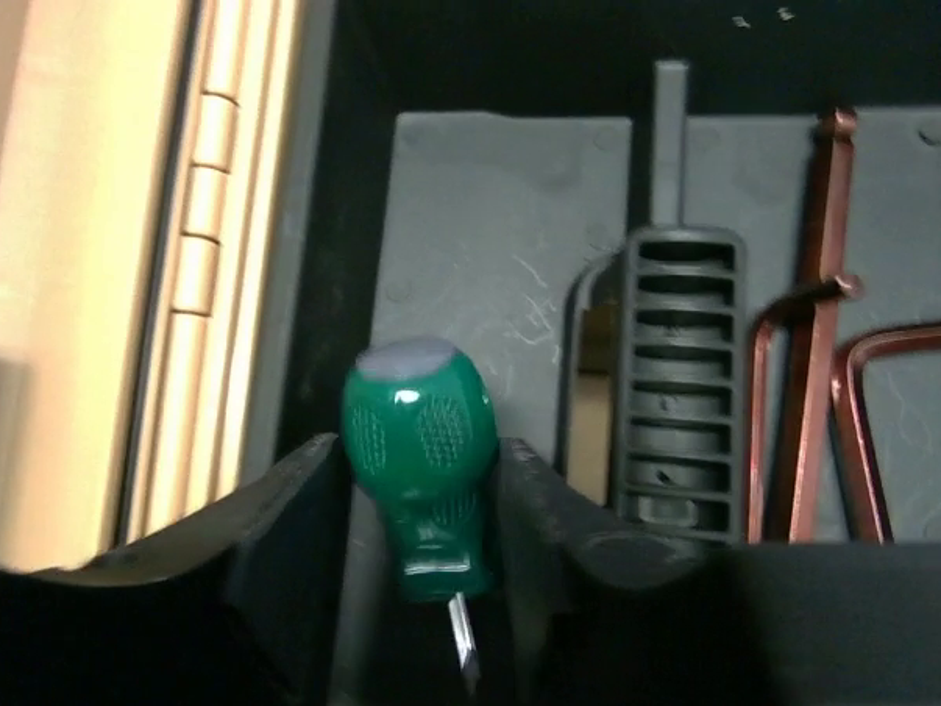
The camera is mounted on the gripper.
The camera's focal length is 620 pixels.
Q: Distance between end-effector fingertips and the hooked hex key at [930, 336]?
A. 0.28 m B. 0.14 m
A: B. 0.14 m
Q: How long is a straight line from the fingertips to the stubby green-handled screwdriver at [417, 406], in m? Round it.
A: 0.02 m
